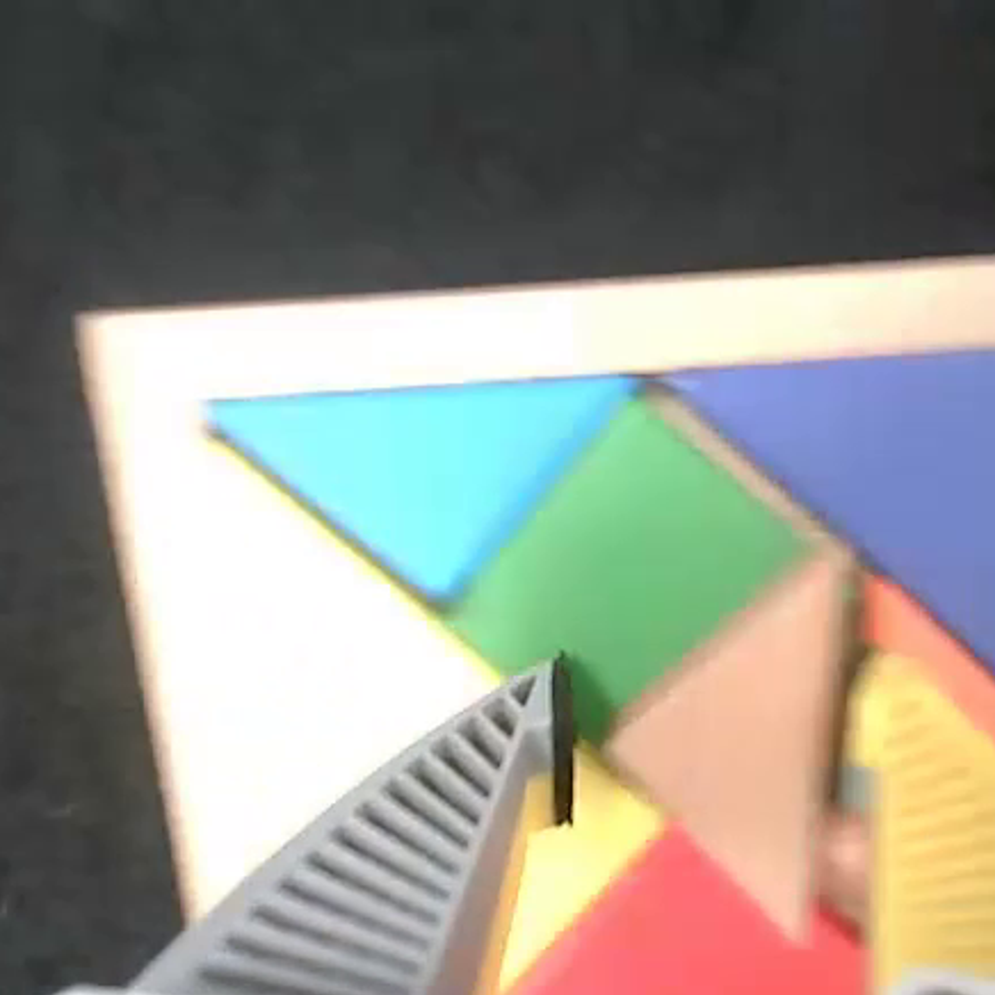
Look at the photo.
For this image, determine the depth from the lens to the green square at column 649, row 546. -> 0.125 meters
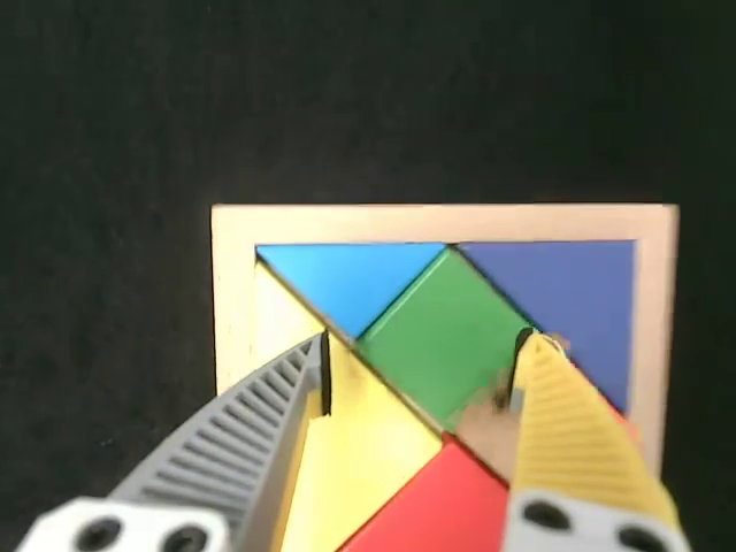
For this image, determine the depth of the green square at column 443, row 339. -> 0.140 meters
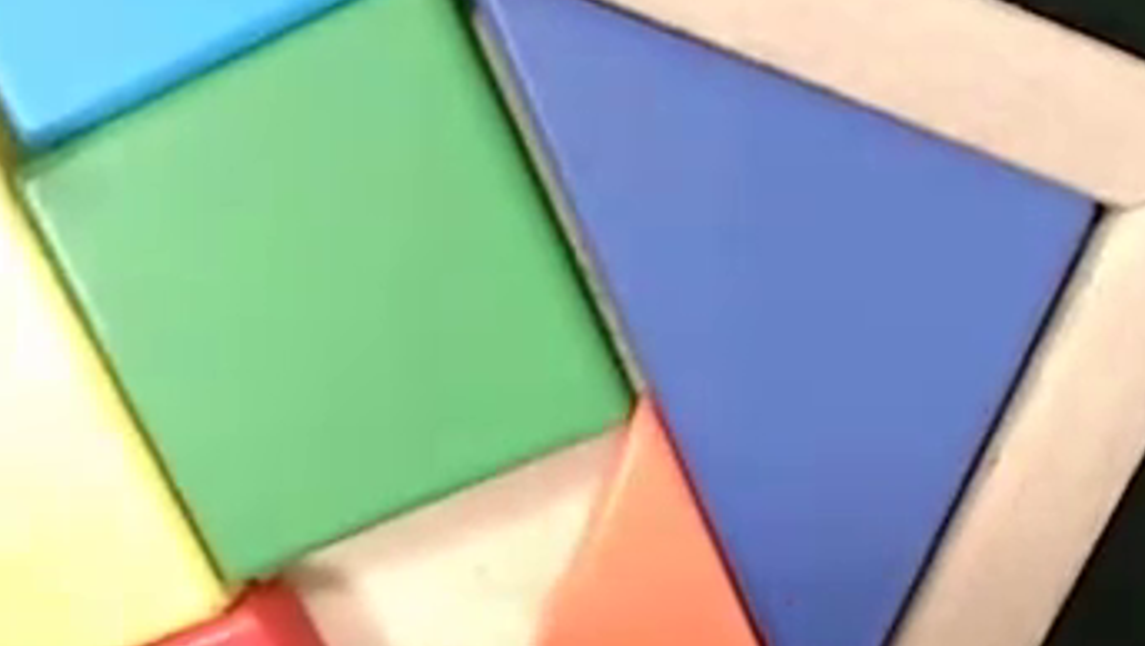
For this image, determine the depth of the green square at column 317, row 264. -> 0.118 meters
